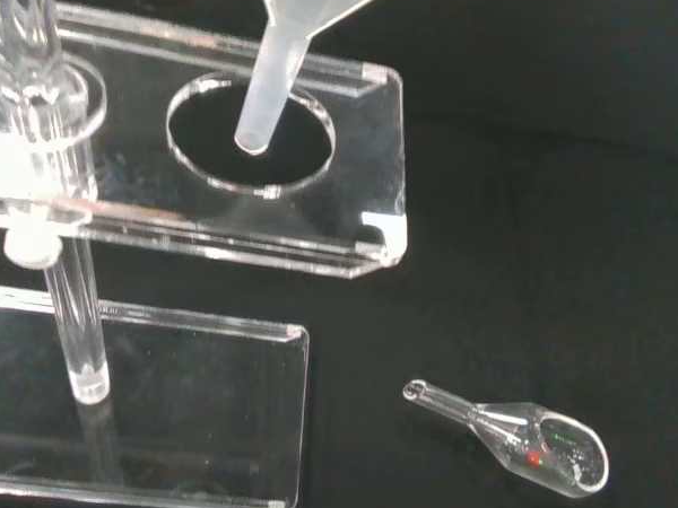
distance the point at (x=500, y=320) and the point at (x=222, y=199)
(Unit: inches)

10.4 in.

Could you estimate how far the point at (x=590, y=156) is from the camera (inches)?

19.9 in.

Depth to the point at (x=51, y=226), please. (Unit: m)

0.166 m.

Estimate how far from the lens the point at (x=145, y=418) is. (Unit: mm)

323 mm.

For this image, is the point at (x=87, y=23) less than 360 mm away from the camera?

Yes.

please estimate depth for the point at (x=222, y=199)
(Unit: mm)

172 mm.

